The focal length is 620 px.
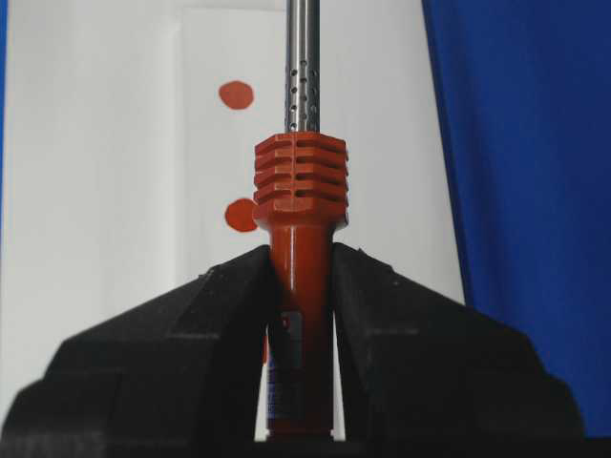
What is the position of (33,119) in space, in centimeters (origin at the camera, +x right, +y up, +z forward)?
(-13.6, 6.0, 31.5)

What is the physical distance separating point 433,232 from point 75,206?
17.8 cm

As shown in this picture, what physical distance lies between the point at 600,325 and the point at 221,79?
0.751 feet

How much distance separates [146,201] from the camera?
30.6cm

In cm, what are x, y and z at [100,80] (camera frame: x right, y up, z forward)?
(-10.5, 8.3, 32.4)

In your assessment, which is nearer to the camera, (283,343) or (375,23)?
(283,343)

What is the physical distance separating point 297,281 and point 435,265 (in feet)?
0.567

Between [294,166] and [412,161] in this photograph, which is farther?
[412,161]

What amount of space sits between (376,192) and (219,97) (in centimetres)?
9.6

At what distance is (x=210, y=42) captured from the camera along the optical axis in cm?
33.6

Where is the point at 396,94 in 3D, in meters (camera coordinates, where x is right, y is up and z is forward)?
(0.052, 0.078, 0.337)

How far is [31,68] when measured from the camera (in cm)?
32.4

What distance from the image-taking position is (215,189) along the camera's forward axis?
0.308 m

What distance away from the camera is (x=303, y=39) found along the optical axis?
0.517 feet

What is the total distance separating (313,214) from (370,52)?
0.721 ft

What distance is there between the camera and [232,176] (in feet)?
1.017

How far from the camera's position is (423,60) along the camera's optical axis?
1.124 ft

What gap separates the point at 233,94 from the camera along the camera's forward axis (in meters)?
0.326

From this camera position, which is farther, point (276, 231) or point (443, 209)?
point (443, 209)

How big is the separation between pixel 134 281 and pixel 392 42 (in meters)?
0.190

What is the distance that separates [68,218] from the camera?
0.302 metres
